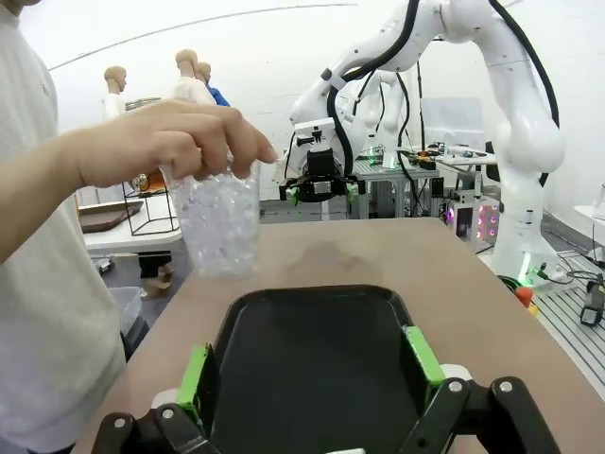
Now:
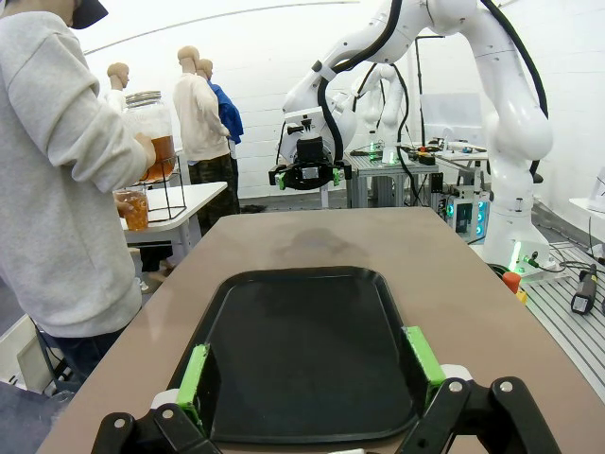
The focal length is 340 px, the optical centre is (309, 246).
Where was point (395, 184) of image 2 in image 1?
[395, 189]
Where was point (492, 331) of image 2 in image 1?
[510, 352]
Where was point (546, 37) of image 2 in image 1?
[546, 40]
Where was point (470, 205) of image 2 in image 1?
[470, 210]
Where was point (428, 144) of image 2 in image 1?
[428, 148]
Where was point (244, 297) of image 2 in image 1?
[257, 318]
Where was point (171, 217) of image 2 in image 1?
[173, 228]
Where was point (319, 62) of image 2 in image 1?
[328, 70]
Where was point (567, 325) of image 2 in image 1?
[576, 337]
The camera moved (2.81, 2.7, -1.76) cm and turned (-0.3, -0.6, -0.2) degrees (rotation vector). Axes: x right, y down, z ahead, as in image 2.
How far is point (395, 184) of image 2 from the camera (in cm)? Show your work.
In image 1: (395, 189)
Lens distortion: small
Corrected for the turn = (395, 189) rotated by (0.3, 0.6, 0.2) degrees = (399, 187)
Shift in x = 399 − 395 = 4 px, too small to triangulate
Depth ≈ 253.4 cm
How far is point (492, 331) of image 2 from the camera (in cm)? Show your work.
In image 1: (510, 352)
Lens distortion: too large to triangulate
Depth ≈ 40.4 cm
